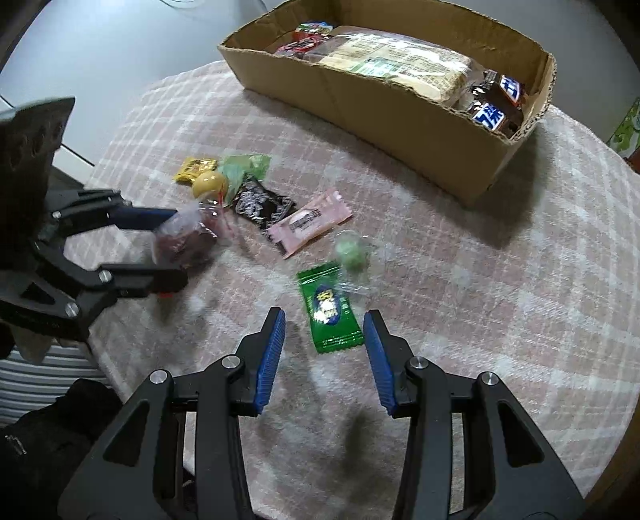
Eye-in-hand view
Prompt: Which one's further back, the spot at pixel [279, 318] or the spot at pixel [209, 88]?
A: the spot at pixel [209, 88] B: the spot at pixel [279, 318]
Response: A

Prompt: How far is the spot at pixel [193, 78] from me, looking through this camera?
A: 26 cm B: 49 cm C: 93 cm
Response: A

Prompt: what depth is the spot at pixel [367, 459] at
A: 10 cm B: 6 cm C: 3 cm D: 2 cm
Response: A

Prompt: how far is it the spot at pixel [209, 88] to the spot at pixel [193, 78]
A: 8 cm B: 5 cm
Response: A

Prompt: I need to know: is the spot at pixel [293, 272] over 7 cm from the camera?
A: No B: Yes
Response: B

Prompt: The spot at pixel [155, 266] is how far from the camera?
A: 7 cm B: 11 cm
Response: B

